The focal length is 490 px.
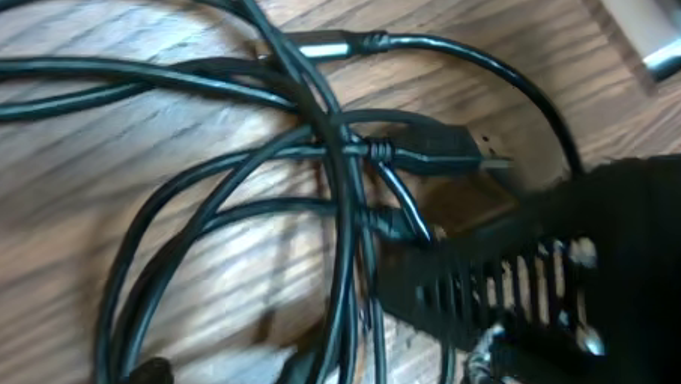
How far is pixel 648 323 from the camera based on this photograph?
10.5 cm

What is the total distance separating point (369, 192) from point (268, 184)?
0.04m

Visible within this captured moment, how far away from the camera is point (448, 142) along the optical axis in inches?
6.65

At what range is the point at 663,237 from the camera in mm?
104

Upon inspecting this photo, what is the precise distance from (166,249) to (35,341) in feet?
0.15

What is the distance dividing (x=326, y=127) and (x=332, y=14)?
1.53 inches

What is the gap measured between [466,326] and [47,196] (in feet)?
0.41

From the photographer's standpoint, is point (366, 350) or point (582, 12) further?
point (582, 12)

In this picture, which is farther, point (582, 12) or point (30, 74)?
point (582, 12)

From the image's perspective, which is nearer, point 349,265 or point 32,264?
point 32,264

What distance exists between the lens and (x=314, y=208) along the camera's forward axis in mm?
162

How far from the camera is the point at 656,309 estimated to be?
105 millimetres

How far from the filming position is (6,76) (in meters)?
0.13

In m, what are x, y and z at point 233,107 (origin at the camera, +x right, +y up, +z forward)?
(-0.033, 0.026, 0.152)

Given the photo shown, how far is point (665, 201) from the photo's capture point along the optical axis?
0.341 feet

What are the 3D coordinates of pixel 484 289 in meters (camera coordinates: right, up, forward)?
(0.042, -0.029, 0.142)

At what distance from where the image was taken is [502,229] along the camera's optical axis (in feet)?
0.44
